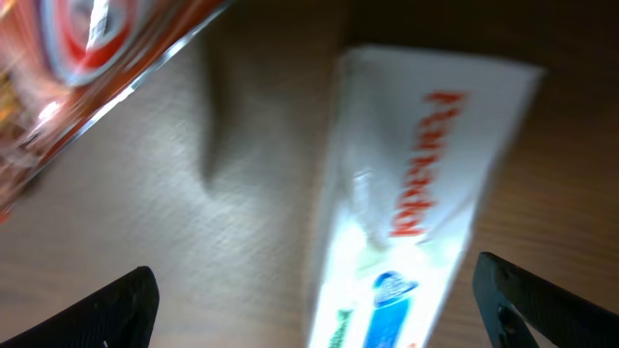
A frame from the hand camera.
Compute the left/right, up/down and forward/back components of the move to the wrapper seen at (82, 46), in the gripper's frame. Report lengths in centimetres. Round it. left: 5, up: 7, forward: 1
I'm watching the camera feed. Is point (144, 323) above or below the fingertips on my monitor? below
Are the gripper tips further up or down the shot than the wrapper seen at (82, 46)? down
